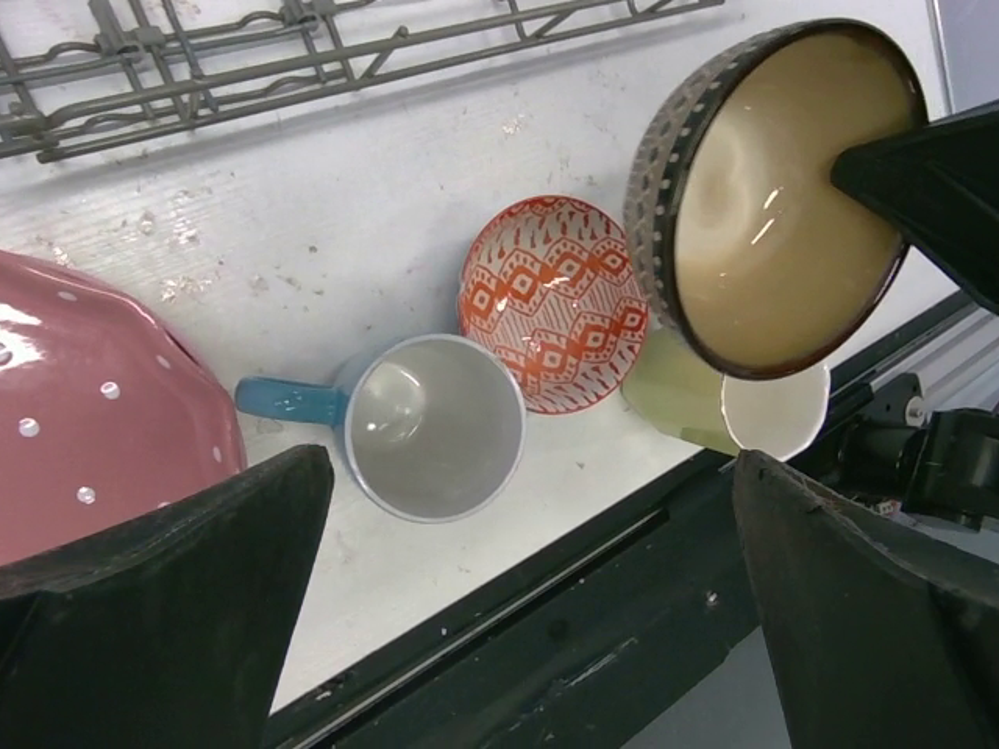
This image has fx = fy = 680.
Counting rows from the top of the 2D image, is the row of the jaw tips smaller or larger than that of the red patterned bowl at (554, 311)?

larger

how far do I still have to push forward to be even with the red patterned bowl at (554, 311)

218 millimeters

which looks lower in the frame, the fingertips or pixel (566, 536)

pixel (566, 536)

